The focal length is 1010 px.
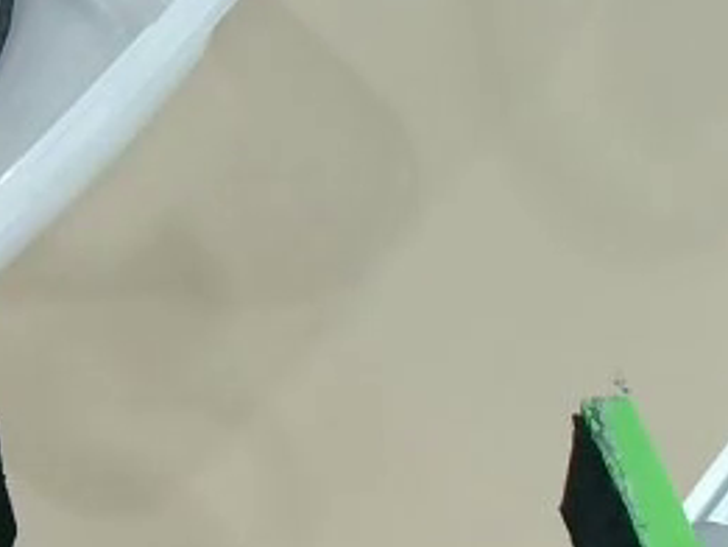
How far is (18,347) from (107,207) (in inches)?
2.68

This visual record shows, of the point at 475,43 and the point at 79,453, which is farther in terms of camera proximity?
the point at 475,43

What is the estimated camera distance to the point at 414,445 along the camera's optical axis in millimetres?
406

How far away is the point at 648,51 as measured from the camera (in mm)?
437

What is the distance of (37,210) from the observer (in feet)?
1.05

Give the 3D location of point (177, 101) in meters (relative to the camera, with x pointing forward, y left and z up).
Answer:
(0.413, 0.078, 0.071)

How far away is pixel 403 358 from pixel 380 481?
0.05m

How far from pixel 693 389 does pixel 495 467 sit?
0.09m

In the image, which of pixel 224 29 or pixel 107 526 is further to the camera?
pixel 224 29

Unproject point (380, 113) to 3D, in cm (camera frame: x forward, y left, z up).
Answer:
(42.1, -0.7, 6.7)

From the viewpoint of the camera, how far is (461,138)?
0.42 meters

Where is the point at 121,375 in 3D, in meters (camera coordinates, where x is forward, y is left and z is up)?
(0.397, 0.097, -0.042)

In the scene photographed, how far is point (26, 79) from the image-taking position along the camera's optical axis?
0.40 meters

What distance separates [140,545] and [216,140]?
0.17 metres

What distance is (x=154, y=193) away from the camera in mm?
407

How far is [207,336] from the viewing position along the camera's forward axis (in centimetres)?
40.3

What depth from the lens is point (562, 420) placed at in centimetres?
41.3

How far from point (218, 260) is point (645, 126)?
19.4 centimetres

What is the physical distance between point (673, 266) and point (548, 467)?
4.00 inches

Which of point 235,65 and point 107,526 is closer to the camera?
point 107,526

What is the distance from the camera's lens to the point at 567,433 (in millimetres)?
412
